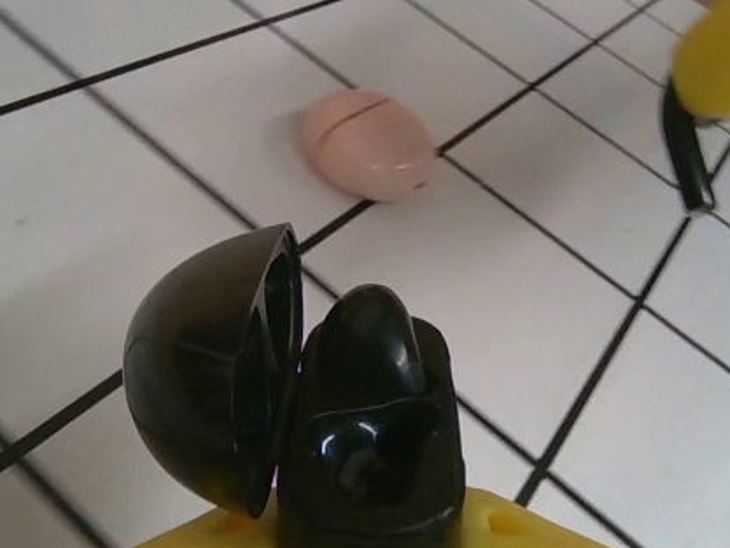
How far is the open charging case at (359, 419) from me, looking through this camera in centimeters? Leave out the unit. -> 7.9
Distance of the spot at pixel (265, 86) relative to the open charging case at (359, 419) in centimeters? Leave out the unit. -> 22.4
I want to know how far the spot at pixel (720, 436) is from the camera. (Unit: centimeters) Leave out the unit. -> 23.9
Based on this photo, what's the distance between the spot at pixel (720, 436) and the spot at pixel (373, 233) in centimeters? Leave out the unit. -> 13.8
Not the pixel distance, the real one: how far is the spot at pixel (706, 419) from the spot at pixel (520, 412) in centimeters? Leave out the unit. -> 7.7
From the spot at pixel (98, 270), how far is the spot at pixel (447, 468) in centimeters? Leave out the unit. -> 14.8
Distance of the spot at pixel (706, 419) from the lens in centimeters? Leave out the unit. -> 24.2
